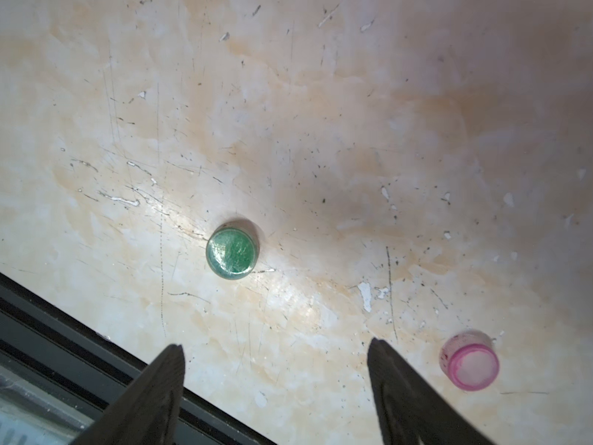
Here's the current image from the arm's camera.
Suppose something hits the green lid @ (233,247) on the side opposite the pink lid @ (471,362). Does the green lid @ (233,247) move left or right in the image? Format: JSON
Answer:
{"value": "right"}
Using the usual image convention with the origin at the top-left corner, which has a greater row index: the pink lid @ (471,362) or the green lid @ (233,247)? Format: JSON
Answer:
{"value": "the pink lid"}
